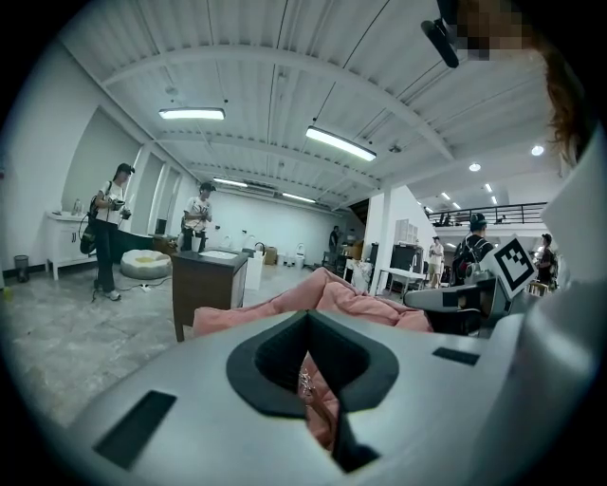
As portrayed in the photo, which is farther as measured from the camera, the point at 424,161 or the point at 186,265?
the point at 424,161

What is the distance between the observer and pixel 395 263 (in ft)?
8.973

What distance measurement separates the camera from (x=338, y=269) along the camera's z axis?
3.967 metres

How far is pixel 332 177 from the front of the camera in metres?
3.630

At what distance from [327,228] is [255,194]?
8.710 ft

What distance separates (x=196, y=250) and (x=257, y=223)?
3.556 meters

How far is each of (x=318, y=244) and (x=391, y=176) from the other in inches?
116.75

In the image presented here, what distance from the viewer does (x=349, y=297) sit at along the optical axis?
0.525 m

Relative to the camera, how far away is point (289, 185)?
4381mm

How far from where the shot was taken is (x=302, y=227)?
475.2 centimetres

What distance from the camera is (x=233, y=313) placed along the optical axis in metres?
0.596

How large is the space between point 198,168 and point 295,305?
16.374 feet

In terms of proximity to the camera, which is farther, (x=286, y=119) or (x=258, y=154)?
(x=258, y=154)

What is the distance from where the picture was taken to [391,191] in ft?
9.284

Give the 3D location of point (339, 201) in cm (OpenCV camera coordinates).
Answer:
(119.7, -135.4, 462.4)

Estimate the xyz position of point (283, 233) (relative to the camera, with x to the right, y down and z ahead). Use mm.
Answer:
(-667, -263, 4653)

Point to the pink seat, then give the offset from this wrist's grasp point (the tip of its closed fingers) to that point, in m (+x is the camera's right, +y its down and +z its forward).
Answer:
[360, 299], offset (0.207, 0.162, 0.382)

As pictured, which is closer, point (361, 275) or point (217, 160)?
point (361, 275)
